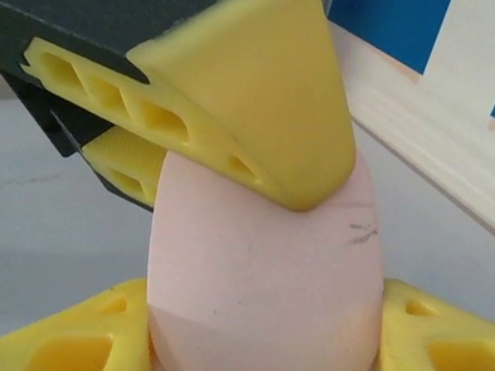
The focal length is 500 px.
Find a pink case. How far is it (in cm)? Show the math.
Pixel: (263, 310)
Edges: (147, 290), (381, 295)
Size in the image = √((381 − 147)² + (295 − 290)²) = 234 px
Actual size ≈ 3.8 cm
Distance from the camera = focal length × actual size / size in the image = 500 × 3.8 / 234 = 8.1 cm
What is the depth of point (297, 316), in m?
0.08
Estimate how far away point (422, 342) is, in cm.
7.0
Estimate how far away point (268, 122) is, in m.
0.07
